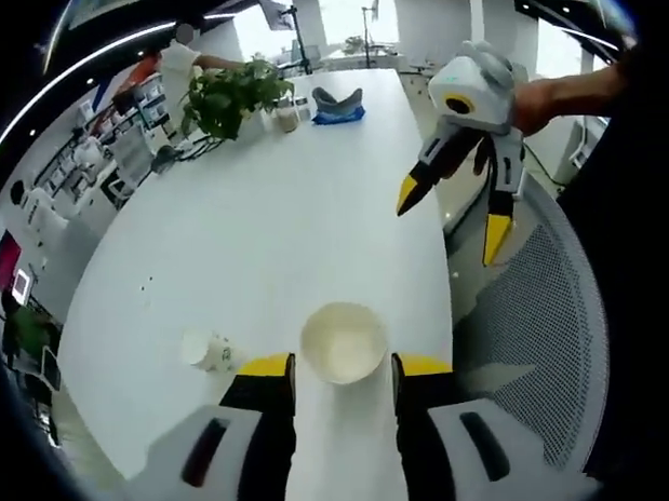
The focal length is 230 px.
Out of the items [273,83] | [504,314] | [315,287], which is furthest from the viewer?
[273,83]

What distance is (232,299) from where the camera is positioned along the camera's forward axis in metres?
0.35

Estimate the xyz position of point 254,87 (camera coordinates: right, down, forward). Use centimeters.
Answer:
(-24.9, -49.6, 54.0)

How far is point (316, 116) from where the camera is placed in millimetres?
682

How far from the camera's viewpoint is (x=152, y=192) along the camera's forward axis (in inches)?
26.36

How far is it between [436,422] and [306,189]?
481mm

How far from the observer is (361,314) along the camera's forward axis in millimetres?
202

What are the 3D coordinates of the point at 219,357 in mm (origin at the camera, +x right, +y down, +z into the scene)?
(-139, 130, 230)

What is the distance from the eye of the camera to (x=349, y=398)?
0.781 feet

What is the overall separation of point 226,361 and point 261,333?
0.07m

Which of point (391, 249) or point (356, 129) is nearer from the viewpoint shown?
point (391, 249)

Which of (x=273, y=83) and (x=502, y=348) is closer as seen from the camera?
(x=502, y=348)

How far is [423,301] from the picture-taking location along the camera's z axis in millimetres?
300

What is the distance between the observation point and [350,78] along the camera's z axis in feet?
3.83

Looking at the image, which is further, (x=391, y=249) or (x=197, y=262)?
(x=197, y=262)

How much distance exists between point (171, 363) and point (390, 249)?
1.402 feet

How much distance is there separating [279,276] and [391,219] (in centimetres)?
21.7

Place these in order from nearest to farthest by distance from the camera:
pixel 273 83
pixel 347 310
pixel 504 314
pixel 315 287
pixel 347 310
pixel 504 314
pixel 315 287
pixel 273 83

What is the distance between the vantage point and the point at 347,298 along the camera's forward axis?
321 millimetres

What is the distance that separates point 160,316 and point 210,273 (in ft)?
0.48

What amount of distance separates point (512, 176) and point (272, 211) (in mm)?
420

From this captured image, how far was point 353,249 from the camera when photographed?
1.214 ft

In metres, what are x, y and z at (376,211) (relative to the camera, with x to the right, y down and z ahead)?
(0.078, -0.073, 0.415)
